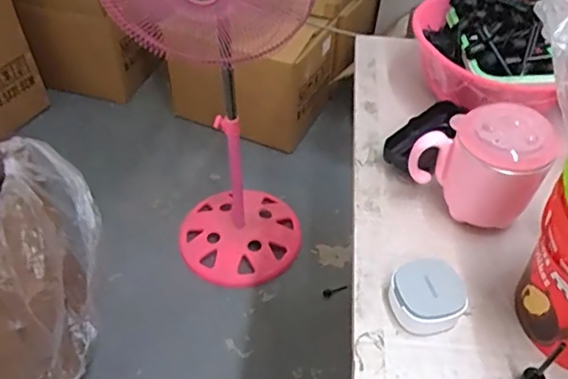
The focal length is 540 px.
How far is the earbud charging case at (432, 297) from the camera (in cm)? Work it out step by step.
Opposite edges: (387, 297), (468, 297)
Actual size ≈ 6.4 cm
Apparent size = 468 - 387 = 81 px
Depth = focal length · actual size / apparent size = 540 · 6.4 / 81 = 42.7 cm
